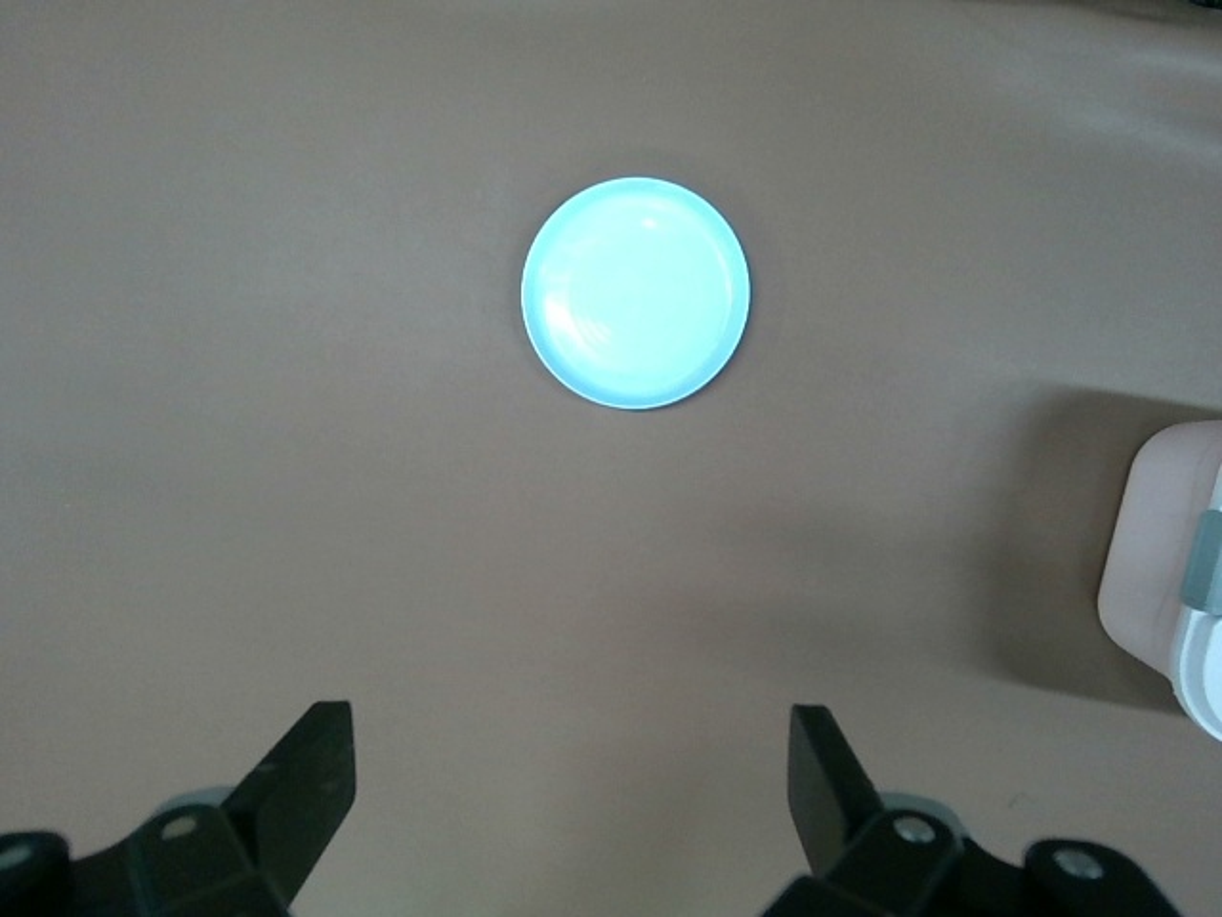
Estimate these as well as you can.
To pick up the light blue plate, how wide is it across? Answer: 0.185 metres
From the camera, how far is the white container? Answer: 0.530 metres
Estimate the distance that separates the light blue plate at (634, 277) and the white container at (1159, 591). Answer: 0.457 metres
